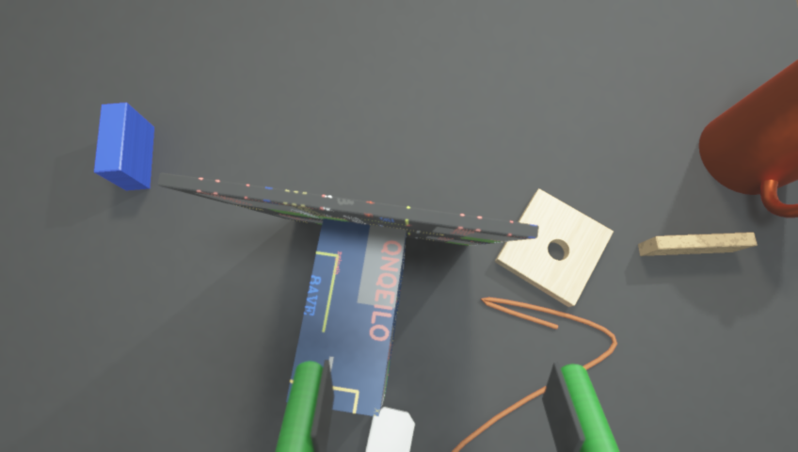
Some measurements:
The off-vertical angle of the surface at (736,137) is 0 deg.
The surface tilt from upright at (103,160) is 90 deg.
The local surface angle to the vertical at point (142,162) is 0 deg.
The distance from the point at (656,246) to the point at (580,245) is 2.1in.
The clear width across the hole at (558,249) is 0.7in.
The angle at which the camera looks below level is 74 deg.
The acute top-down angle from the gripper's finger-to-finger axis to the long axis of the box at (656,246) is 3 deg.
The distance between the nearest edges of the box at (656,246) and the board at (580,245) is 1.0in.
